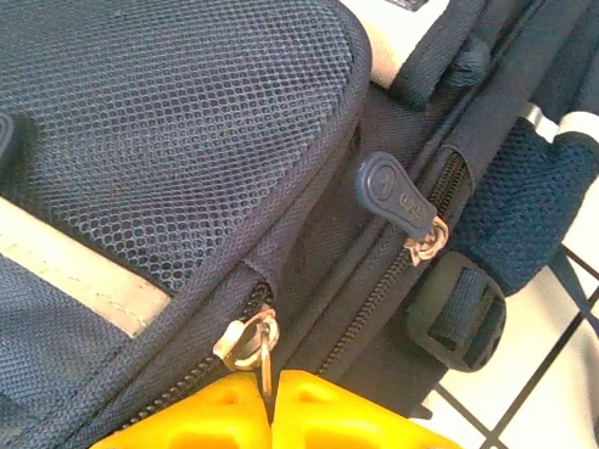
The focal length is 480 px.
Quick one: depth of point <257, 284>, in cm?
9.2 centimeters.

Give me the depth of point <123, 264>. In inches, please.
3.4 inches.

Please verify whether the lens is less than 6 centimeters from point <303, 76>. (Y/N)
N.

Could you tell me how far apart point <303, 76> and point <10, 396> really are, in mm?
86 millimeters.

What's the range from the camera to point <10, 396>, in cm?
8.0 centimeters.

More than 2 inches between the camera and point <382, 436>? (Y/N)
Y.

